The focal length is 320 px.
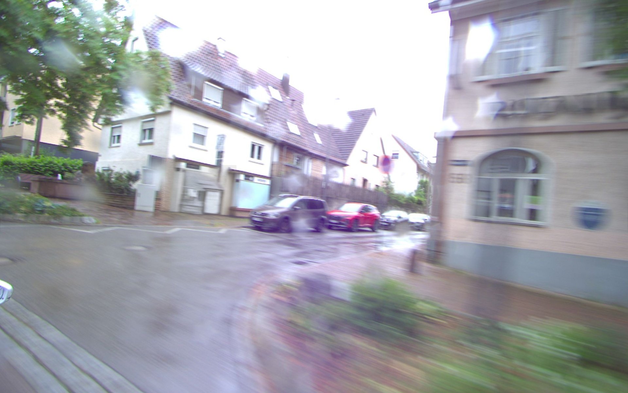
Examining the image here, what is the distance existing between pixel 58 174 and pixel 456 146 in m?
22.0

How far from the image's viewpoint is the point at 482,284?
279 inches

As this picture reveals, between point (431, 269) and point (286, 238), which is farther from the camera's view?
point (286, 238)

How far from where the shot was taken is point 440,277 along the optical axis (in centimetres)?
726

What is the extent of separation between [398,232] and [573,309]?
17.0 meters

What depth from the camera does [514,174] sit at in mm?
2682

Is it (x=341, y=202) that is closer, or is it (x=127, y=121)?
(x=127, y=121)

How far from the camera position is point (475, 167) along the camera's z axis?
8.24 m

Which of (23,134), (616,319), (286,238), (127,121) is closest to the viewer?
(616,319)

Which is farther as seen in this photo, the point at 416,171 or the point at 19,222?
the point at 416,171

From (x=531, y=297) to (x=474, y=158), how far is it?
342cm

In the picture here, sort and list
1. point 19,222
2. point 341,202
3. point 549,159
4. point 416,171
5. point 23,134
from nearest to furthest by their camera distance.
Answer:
point 549,159 → point 19,222 → point 341,202 → point 23,134 → point 416,171

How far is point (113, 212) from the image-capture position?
13.6m

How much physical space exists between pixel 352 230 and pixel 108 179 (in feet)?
43.1

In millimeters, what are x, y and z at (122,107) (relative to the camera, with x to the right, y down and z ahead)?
(-7284, -3534, 12196)

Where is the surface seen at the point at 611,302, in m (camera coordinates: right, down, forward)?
(6.04, 1.90, 6.58)

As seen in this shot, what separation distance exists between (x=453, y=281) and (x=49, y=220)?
35.8 ft

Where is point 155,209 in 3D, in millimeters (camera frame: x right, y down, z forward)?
(-7943, 210, 16051)

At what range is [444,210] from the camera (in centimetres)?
854

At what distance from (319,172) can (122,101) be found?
1765 cm

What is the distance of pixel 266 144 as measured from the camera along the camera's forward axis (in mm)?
21668

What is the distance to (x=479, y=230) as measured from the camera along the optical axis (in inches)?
316

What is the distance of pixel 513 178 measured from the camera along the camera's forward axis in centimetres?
259
